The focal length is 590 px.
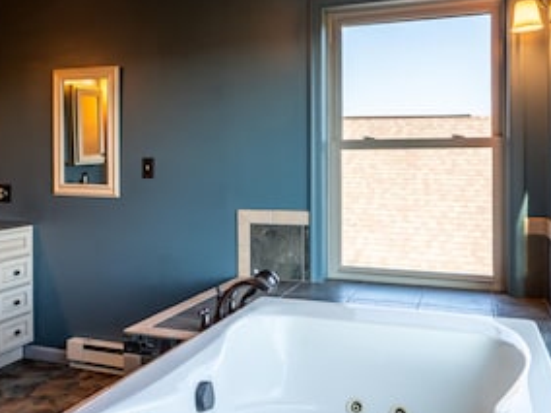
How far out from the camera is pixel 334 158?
3.03 m

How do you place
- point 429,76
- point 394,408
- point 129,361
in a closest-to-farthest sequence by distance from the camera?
point 394,408 → point 129,361 → point 429,76

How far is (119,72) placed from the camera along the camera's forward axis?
330 centimetres

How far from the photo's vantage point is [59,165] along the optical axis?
138 inches

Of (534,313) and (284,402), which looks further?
(534,313)

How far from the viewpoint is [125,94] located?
330 centimetres

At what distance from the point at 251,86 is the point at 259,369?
61.7 inches

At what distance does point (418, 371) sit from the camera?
1969 millimetres

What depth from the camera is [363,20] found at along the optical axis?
9.70ft

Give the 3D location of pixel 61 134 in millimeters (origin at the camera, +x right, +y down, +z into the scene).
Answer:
(-1318, -439, 3481)

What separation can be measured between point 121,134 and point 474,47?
1906 millimetres

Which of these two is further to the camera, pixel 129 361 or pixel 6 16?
pixel 6 16

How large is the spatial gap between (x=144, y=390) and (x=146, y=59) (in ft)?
7.33

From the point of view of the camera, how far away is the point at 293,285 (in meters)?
2.87

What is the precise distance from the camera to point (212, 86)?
313 cm

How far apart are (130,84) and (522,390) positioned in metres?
2.54

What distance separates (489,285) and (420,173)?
60cm

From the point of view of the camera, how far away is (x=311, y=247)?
298 centimetres

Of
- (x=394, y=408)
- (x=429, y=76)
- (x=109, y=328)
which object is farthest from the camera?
(x=109, y=328)

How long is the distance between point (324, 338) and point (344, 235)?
3.39ft

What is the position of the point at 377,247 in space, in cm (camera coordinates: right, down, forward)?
(49, 20, 299)

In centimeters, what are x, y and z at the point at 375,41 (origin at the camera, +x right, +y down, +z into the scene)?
(48, -82, 296)

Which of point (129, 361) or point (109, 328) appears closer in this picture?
point (129, 361)
